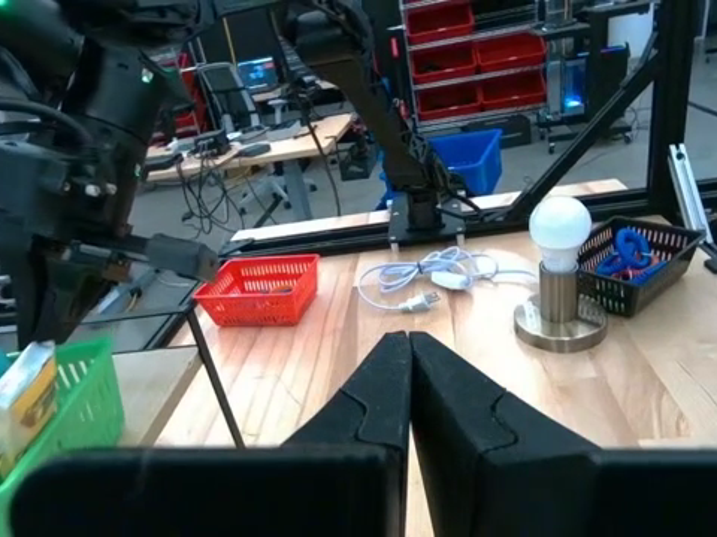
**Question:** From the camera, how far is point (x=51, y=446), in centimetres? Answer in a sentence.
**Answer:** The estimated depth of point (x=51, y=446) from the camera is 25.6 centimetres.

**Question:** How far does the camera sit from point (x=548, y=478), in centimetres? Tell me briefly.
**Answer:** Along the camera's viewing axis, point (x=548, y=478) is 4.1 centimetres out.

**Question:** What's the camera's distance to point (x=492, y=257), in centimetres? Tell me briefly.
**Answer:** Measured from the camera, point (x=492, y=257) is 71.4 centimetres away.

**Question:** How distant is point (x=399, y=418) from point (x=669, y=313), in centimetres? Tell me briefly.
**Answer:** Point (x=669, y=313) and point (x=399, y=418) are 57.0 centimetres apart.

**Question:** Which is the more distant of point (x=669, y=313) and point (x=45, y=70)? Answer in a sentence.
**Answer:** Measured from the camera, the farther of point (x=669, y=313) and point (x=45, y=70) is point (x=669, y=313).

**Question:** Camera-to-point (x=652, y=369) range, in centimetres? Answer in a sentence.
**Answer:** The distance from the camera to point (x=652, y=369) comes out to 45.6 centimetres.

